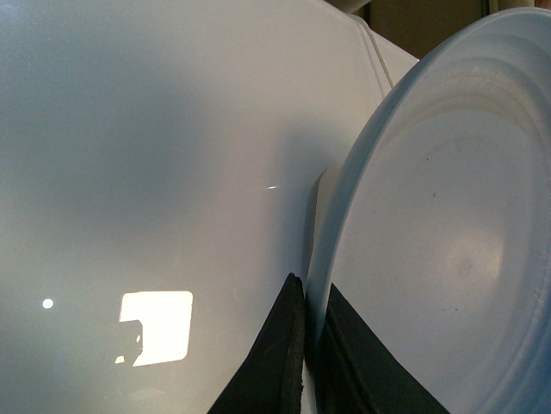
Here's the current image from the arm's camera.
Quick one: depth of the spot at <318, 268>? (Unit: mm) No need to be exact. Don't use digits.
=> Eighty-seven millimetres.
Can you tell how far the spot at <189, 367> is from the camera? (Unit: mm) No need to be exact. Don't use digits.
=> Three hundred fifty-five millimetres.
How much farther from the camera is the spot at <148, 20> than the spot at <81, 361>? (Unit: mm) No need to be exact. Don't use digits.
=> Sixty millimetres.
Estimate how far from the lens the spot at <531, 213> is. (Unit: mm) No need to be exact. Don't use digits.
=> One hundred seventy-four millimetres.
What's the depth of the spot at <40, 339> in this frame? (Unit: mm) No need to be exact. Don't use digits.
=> Two hundred eighty-five millimetres.
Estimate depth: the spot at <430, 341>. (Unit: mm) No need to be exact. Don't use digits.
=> One hundred forty-seven millimetres.
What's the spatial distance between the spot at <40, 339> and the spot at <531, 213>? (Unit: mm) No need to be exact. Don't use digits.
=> Three hundred sixty-two millimetres.
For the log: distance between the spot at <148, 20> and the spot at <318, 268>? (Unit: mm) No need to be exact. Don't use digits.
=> Three hundred seventy-eight millimetres.
